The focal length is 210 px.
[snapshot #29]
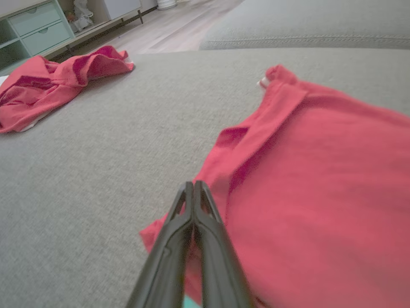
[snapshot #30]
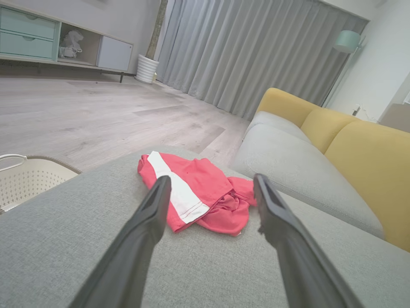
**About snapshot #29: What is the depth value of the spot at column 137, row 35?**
It's 2212 millimeters away.

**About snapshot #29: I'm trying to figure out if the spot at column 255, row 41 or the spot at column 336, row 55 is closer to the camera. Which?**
The spot at column 336, row 55 is nearer the lens.

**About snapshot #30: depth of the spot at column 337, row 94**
Looks like 2946 millimeters.

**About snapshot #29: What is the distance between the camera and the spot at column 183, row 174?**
The spot at column 183, row 174 sits about 141 millimeters away.

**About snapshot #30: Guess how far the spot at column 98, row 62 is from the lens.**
About 2239 millimeters from the camera.

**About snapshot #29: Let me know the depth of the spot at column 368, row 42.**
Estimated at 386 millimeters.

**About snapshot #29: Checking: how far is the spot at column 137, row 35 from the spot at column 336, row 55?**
That's roughly 2416 millimeters.

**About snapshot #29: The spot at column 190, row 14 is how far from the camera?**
I'd estimate 2475 millimeters.

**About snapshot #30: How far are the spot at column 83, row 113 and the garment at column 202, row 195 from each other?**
Around 1454 millimeters.

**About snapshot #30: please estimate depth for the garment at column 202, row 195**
317 millimeters from the camera.

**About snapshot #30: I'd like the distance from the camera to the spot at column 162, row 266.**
The camera is 233 millimeters from the spot at column 162, row 266.

